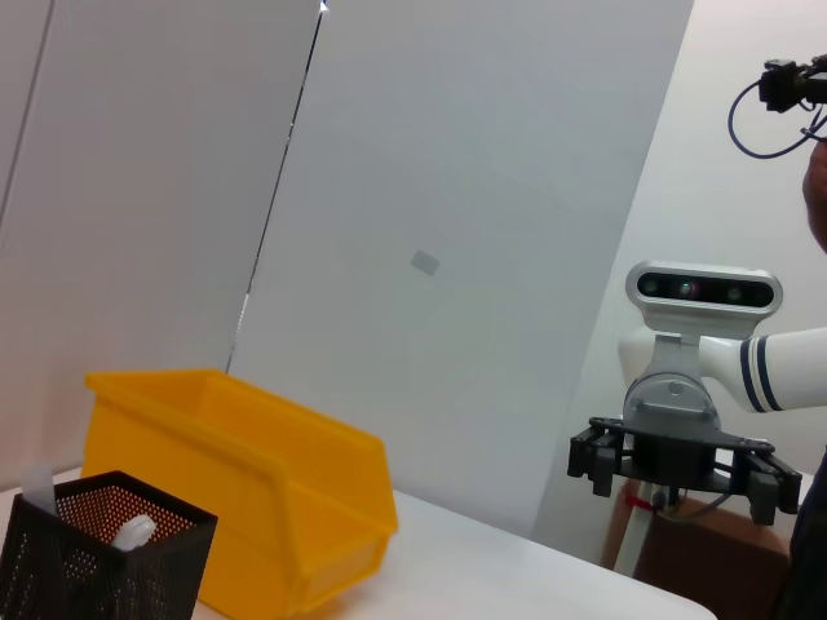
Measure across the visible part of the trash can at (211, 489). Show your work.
Physical size ≈ 24.0 cm
Endpoints: (86, 437), (382, 560)
Size in the image = √((382 - 86)² + (560 - 437)²) = 321 px
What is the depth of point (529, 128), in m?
0.893
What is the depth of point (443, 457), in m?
0.924
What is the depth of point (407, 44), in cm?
92.1
